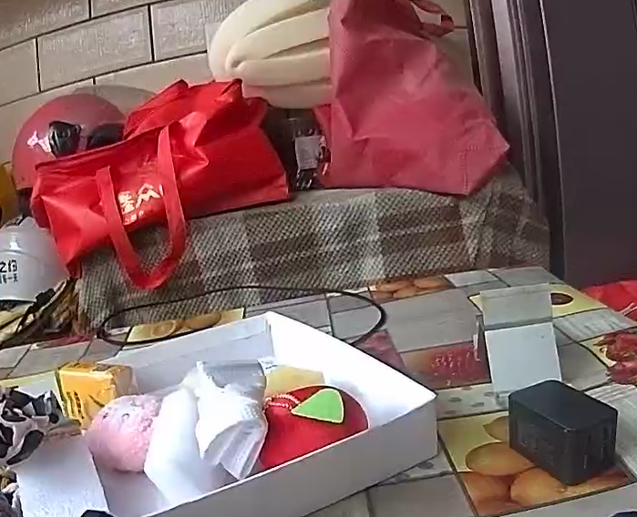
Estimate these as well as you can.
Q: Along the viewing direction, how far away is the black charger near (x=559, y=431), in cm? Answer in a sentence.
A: Measured from the camera, the black charger near (x=559, y=431) is 27.7 centimeters away.
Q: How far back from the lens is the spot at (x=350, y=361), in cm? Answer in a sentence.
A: The range from the camera to the spot at (x=350, y=361) is 41.0 centimeters.
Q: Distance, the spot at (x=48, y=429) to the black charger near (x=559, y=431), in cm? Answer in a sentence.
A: In the real scene, the spot at (x=48, y=429) and the black charger near (x=559, y=431) are separated by 30.8 centimeters, point to point.
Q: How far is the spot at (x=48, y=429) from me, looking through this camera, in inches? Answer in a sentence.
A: The camera is separated from the spot at (x=48, y=429) by 12.5 inches.
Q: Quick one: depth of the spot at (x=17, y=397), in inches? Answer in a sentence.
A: In this image, the depth of the spot at (x=17, y=397) is roughly 12.3 inches.
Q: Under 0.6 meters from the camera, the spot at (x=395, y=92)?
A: no
